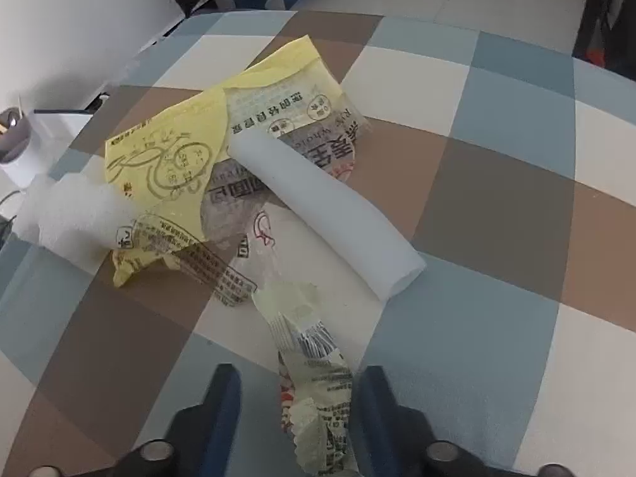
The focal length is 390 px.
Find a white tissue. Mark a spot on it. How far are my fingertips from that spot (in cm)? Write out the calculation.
Where the fingertips would meet: at (303, 383), depth ≈ 12.9 cm
White tissue: at (360, 233), depth ≈ 14.0 cm
Ahead = object depth − fingertip depth = 14.0 − 12.9 = 1.1 cm
Right of the fingertips ≈ 2.0 cm
Down from the fingertips ≈ -5.2 cm
Straight-line distance = √(ahead² + right² + down²) = √(1.1² + 2.0² + (-5.2)²) = 5.7 cm
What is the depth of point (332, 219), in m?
0.145
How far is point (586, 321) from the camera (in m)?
0.118
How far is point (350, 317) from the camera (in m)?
0.139
